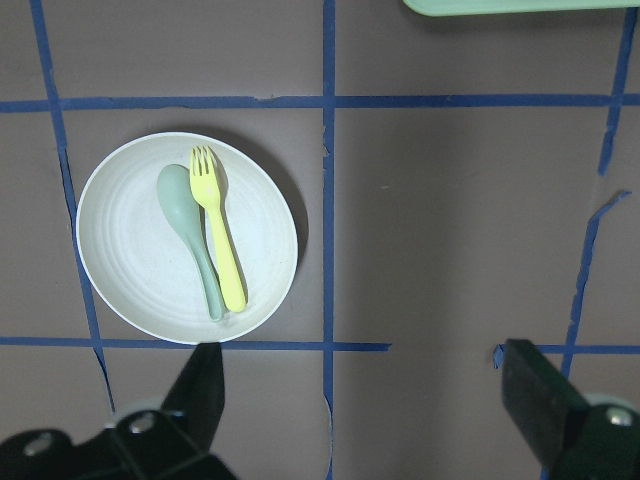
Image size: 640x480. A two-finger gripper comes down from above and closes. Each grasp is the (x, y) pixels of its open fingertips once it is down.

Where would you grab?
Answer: [[157, 225], [249, 239]]

